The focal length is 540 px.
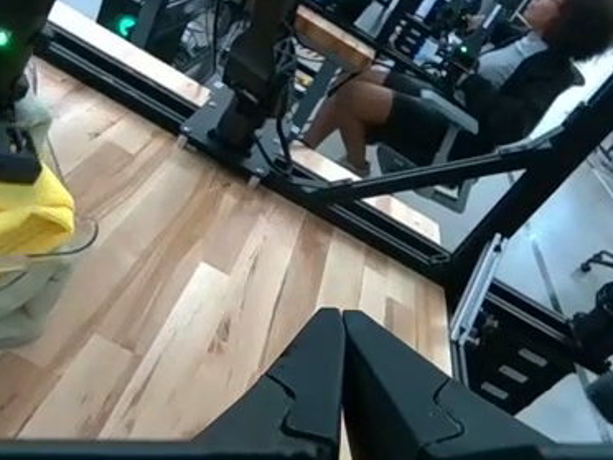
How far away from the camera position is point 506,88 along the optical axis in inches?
77.04

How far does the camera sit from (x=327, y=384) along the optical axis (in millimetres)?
71

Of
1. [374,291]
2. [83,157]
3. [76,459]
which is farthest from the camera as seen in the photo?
[374,291]

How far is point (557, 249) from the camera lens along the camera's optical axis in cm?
365.2

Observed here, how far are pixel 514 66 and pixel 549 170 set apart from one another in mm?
1432

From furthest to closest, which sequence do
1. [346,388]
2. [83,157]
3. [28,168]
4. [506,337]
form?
1. [506,337]
2. [83,157]
3. [28,168]
4. [346,388]

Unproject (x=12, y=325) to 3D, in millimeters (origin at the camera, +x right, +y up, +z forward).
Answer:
(-211, -69, 376)

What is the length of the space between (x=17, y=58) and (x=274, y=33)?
354 mm

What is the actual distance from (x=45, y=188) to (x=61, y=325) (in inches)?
4.77

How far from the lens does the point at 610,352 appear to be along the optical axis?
2.601 feet

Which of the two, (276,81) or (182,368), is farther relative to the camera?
(276,81)

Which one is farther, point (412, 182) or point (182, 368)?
point (412, 182)

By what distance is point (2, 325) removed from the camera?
371mm

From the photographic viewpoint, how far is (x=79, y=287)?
45.8 centimetres

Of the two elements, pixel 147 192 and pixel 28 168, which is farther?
pixel 147 192

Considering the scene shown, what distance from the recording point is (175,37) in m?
2.257

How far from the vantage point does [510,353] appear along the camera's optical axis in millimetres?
812

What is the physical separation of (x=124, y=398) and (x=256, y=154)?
0.414 metres

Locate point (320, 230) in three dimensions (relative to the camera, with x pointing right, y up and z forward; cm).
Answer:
(1.9, 0.0, 73.0)

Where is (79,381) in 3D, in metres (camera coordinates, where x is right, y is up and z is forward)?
(-0.169, -0.113, 0.392)

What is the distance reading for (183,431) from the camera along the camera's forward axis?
404 mm

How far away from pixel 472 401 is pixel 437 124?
1.924 metres

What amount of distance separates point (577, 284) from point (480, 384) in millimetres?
2940
